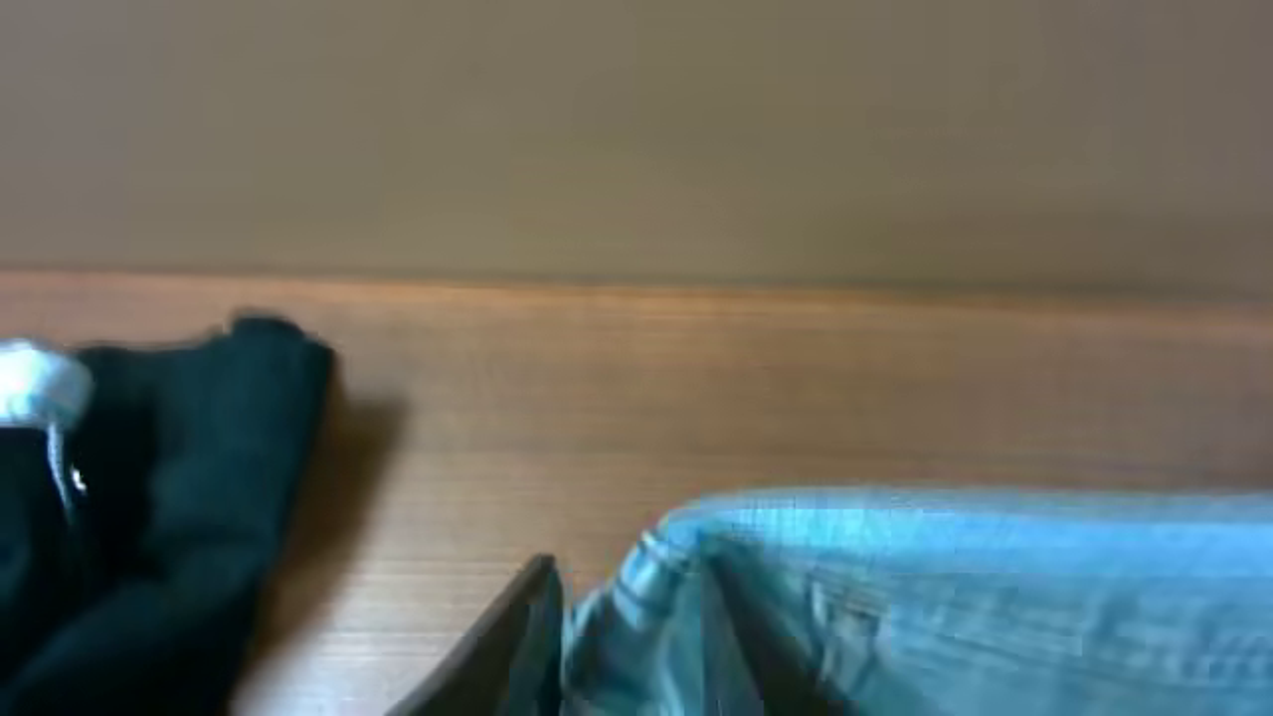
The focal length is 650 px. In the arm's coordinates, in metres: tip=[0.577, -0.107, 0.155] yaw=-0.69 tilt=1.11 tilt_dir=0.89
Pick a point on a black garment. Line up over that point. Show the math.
Black garment: pixel (130, 605)
Where the gripper would land: below the picture
Offset right in the picture ≈ -0.160 m
Offset up in the picture ≈ 0.029 m
Picture right, in the arm's axes = (cos(yaw), sin(yaw)) = (cos(-0.69), sin(-0.69)) = (0.771, -0.637)
Picture up, in the arm's axes = (-sin(yaw), cos(yaw)) = (0.637, 0.771)
Move = offset right * picture right + offset up * picture up = -0.160 * (0.771, -0.637) + 0.029 * (0.637, 0.771) = (-0.105, 0.124) m
Goal = tip + move = (0.577, -0.107) + (-0.105, 0.124) = (0.472, 0.017) m
Distance to move = sqrt((-0.105)^2 + 0.124^2) = 0.162 m
Lined up before the move (within 0.02 m)? 0.162 >= 0.02, so no
